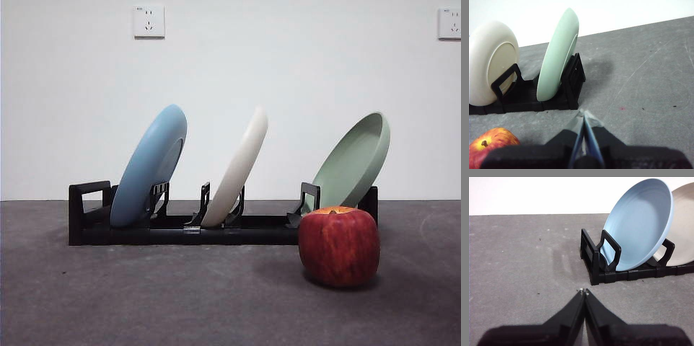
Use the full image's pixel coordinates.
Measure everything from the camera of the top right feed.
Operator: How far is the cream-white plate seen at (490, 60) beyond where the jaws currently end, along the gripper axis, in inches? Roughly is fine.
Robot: Around 8 in
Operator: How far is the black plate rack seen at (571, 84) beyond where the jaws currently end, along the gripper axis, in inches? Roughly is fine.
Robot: Around 7 in
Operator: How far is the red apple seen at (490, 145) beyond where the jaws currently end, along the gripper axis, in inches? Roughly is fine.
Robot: Around 2 in
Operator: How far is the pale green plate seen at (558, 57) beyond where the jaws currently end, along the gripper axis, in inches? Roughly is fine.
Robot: Around 5 in
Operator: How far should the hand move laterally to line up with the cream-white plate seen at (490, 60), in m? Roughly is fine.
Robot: 0.18 m to the left
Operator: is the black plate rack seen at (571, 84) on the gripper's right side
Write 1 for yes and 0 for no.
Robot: 0
